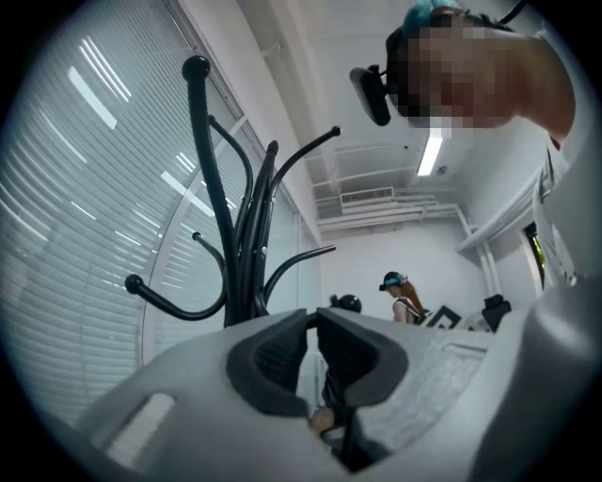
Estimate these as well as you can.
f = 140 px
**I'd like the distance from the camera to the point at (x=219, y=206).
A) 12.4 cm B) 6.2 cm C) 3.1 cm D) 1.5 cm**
A) 12.4 cm

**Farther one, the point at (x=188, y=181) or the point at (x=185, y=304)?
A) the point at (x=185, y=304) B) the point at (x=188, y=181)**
B) the point at (x=188, y=181)

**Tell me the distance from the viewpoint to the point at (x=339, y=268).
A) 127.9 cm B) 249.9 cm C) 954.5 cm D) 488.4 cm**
B) 249.9 cm

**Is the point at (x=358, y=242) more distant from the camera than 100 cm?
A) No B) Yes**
B) Yes

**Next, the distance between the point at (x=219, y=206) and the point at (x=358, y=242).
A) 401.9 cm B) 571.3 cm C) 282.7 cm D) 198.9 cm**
C) 282.7 cm

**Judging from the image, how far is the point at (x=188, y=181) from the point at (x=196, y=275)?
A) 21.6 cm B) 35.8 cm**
B) 35.8 cm

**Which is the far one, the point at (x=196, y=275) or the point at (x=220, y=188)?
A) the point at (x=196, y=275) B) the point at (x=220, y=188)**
A) the point at (x=196, y=275)

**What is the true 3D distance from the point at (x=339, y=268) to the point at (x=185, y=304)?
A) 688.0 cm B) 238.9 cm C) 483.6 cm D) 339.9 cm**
B) 238.9 cm

